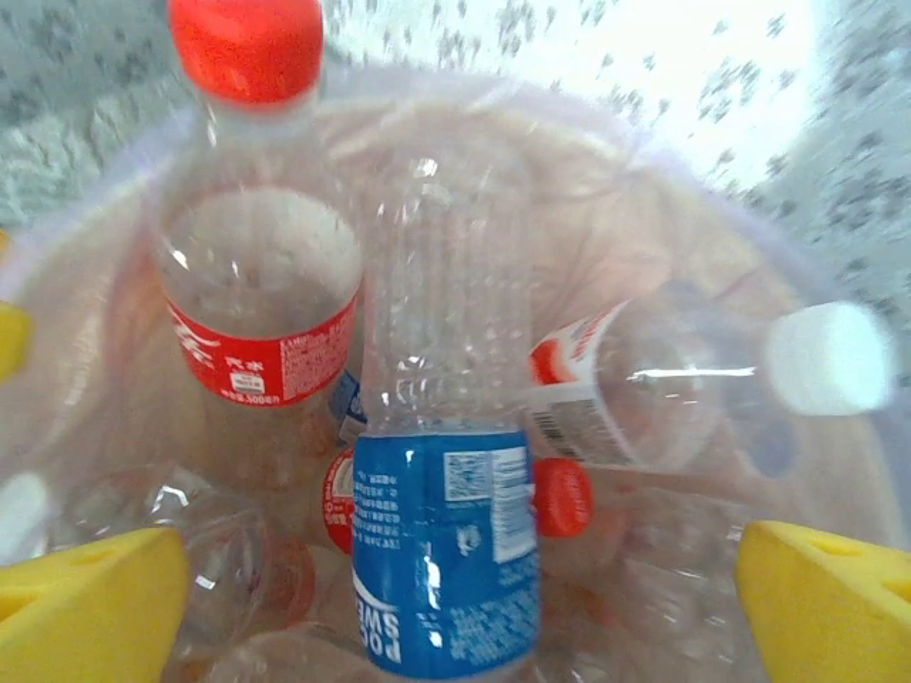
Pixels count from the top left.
- the white cap at (x=830, y=352) side relative to gripper (left/right): Right
- forward TCP travel left to the white cap at (x=830, y=352): 7.0 centimetres
- vertical error from the tool axis to the white cap at (x=830, y=352), wrist view: 0.3 centimetres up
